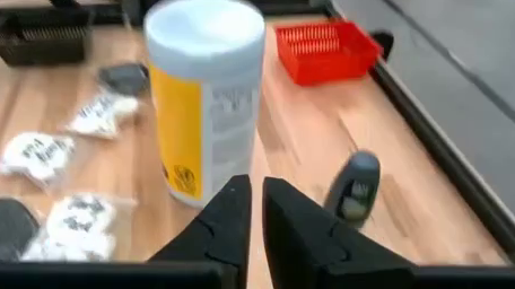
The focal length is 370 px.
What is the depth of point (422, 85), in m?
2.088
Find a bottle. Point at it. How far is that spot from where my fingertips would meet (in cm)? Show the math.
Where the fingertips would meet: pixel (257, 187), depth ≈ 10.9 cm
Bottle: pixel (204, 29), depth ≈ 30.7 cm
Forward = object depth - fingertip depth = 30.7 - 10.9 = 19.8 cm
Right of the fingertips ≈ -2.5 cm
Down from the fingertips ≈ -9.9 cm
Straight-line distance = √(forward² + right² + down²) = √(19.8² + (-2.5)² + (-9.9)²) = 22.3 cm
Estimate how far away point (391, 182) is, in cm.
46.8
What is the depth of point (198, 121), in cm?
33.2
